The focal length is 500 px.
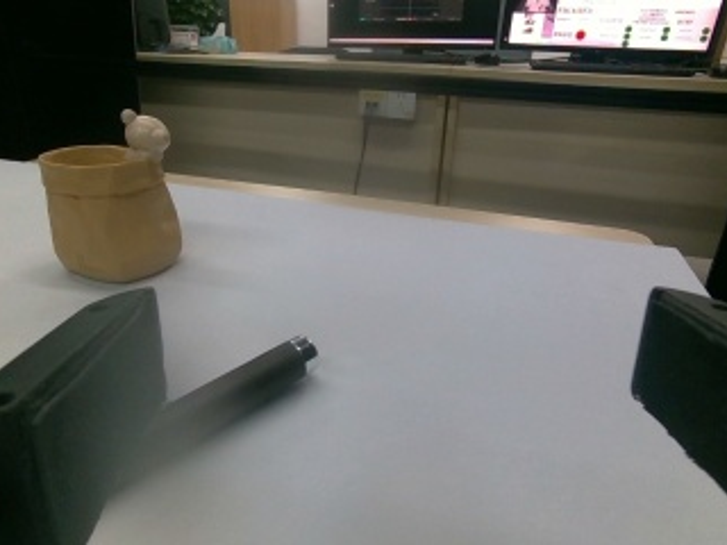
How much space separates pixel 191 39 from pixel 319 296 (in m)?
2.04

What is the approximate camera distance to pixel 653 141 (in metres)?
1.34

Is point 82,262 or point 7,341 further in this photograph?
point 82,262

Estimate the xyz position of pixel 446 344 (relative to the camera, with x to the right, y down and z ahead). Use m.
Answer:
(0.045, 0.039, 0.272)

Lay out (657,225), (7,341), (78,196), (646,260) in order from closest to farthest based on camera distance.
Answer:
(7,341) < (78,196) < (646,260) < (657,225)

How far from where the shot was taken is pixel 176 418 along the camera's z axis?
194 mm

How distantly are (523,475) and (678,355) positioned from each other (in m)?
0.13

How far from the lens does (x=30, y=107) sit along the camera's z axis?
3.877 feet

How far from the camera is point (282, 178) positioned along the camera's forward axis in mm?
1705

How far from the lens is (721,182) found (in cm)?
132.9

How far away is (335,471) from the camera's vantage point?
192mm

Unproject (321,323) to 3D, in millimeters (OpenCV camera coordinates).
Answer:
(-24, 30, 287)

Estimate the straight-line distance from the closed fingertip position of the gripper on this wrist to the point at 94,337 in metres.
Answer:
0.06

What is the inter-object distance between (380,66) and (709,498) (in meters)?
1.42

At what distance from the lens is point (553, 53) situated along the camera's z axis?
1.63m

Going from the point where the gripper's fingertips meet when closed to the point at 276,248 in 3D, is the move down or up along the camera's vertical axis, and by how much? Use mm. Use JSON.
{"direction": "up", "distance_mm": 25}

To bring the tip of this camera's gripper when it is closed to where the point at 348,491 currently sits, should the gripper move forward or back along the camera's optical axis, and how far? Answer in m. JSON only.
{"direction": "forward", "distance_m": 0.071}

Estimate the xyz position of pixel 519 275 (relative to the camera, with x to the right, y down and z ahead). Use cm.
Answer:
(11.0, 0.2, 35.2)

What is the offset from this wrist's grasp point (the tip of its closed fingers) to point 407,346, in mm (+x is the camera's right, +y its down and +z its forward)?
(18, 34, 157)

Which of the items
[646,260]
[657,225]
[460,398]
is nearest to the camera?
[460,398]

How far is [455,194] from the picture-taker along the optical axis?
1.58 m

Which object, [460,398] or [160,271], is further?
[160,271]

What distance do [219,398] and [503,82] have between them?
4.511 ft

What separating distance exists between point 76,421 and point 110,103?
4.980 feet

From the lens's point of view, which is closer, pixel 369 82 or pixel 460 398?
pixel 460 398

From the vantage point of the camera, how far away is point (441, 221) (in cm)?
45.2

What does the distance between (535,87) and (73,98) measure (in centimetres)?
122.7
